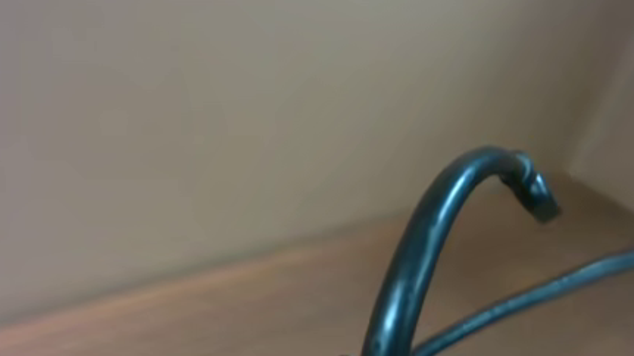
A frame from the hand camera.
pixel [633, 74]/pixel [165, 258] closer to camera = Pixel [165, 258].
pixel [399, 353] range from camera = 7.0 cm.
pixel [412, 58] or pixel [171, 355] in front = Pixel [171, 355].
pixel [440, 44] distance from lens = 48.5 cm.
